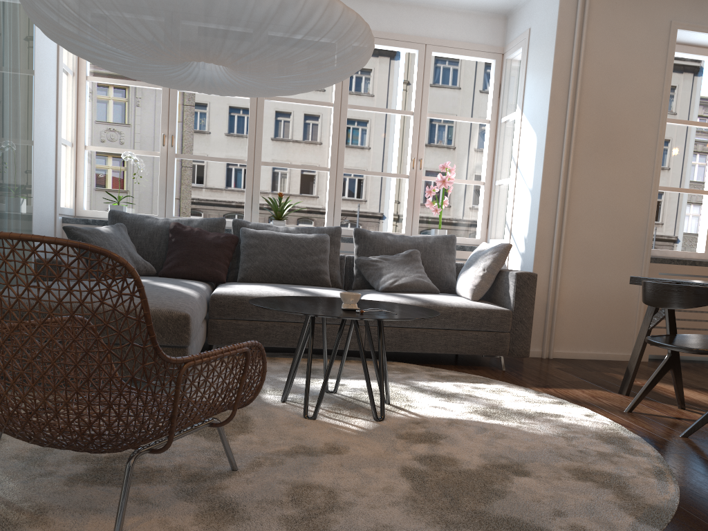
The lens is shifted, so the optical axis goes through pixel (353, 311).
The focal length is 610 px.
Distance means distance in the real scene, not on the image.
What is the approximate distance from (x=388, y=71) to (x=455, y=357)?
56.4 metres

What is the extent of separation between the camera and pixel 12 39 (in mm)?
3470

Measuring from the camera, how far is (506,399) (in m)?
3.14

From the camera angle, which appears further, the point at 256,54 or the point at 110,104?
the point at 110,104

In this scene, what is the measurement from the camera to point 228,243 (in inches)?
170

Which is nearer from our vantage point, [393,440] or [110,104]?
[393,440]

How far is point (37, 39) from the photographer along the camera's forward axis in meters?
3.87

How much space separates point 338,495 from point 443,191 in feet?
12.3

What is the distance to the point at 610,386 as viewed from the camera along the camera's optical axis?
3.73 metres

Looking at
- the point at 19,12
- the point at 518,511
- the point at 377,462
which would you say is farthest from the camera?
the point at 19,12

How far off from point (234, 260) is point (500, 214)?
26.2m

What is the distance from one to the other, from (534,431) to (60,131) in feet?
12.6

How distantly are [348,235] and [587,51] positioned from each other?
227cm

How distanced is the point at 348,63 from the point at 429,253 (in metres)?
2.21

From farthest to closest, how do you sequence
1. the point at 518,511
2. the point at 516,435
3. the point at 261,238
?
1. the point at 261,238
2. the point at 516,435
3. the point at 518,511

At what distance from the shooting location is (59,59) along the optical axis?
4.26m

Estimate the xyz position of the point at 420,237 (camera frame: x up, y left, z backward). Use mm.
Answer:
(576, -520, -4761)

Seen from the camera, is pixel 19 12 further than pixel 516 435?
Yes

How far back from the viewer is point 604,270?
4.64 meters

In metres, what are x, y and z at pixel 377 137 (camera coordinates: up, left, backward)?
(16.17, -2.22, -56.96)

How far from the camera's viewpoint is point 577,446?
242 cm

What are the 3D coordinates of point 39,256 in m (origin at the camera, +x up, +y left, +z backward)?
(0.12, 0.69, -1.33)

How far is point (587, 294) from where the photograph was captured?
464 cm
